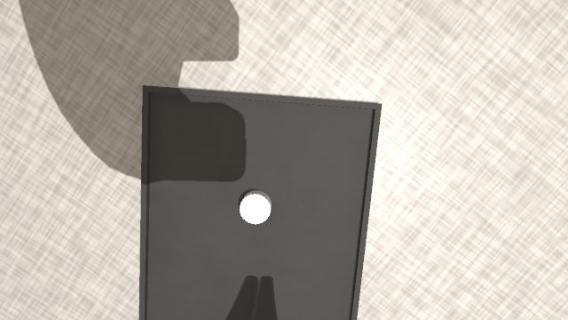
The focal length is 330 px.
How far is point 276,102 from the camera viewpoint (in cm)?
34.0

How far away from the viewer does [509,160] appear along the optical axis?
0.35 meters

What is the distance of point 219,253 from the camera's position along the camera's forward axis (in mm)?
363

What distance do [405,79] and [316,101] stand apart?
0.310ft

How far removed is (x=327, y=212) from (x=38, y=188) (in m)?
0.32

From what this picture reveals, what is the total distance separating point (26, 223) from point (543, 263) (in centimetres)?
57.1

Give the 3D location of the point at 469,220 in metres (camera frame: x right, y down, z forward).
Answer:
(0.201, 0.065, 0.357)

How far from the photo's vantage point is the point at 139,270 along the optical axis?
359 millimetres

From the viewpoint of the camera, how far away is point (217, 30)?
1.094ft

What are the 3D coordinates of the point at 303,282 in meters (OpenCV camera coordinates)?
(0.022, 0.135, 0.367)

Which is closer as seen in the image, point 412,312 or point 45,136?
point 45,136

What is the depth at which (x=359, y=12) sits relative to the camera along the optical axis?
0.33 m

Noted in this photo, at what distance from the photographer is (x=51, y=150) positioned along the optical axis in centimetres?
35.3

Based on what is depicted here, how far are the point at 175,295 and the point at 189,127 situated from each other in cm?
18.9

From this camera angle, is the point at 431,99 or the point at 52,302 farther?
the point at 52,302

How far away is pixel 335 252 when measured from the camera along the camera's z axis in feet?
1.19

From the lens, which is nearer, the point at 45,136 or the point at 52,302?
the point at 45,136
